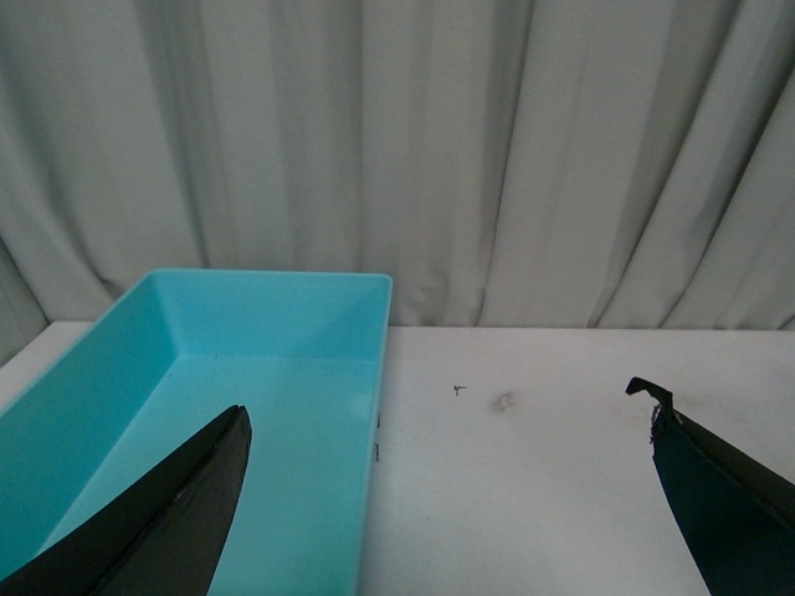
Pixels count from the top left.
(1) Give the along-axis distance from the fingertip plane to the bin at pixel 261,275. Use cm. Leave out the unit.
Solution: 35.3
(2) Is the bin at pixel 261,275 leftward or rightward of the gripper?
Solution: left
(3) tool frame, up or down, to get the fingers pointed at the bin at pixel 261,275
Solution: down
